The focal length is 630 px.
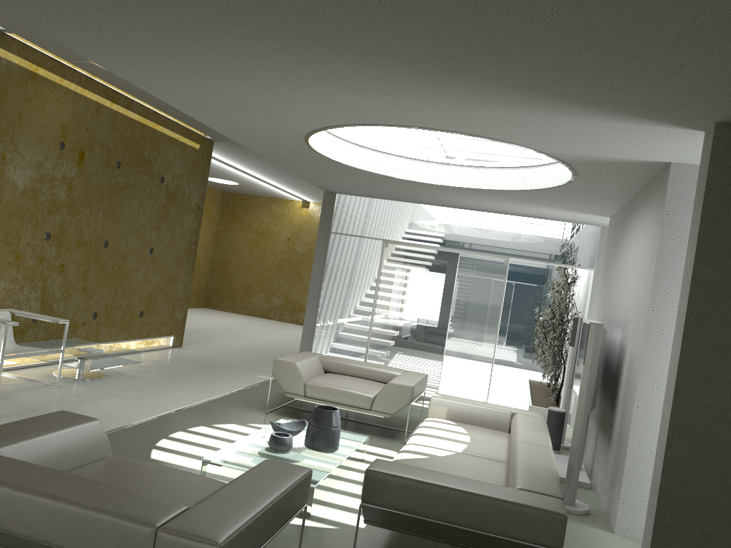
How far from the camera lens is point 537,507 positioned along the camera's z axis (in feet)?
10.1

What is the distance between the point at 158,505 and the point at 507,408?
388 cm

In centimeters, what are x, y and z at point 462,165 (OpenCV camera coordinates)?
(108, -120, 701)

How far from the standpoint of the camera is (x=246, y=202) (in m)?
17.4

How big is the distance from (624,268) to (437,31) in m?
3.82

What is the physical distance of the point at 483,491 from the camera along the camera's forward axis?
3.16 metres

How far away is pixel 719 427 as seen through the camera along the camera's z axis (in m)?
3.47

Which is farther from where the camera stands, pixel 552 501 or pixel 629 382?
pixel 629 382

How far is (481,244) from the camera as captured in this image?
28.8 ft

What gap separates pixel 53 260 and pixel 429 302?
15.6ft

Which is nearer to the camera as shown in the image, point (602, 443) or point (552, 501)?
point (552, 501)

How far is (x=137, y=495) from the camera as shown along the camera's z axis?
2441 mm

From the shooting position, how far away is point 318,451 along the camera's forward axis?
4.73 metres

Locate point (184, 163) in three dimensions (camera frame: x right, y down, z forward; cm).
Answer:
(-266, -163, 932)

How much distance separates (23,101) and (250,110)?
2.86 m

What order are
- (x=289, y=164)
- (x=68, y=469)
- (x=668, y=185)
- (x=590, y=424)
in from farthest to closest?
(x=289, y=164), (x=590, y=424), (x=668, y=185), (x=68, y=469)

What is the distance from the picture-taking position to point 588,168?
515 centimetres

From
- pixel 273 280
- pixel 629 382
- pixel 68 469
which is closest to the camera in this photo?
pixel 68 469

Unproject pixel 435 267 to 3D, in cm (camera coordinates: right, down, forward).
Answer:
(98, -9, 887)

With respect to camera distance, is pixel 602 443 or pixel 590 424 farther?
pixel 590 424

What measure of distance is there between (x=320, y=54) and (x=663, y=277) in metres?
2.89

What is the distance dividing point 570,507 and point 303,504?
271cm

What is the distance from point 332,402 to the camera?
6341mm
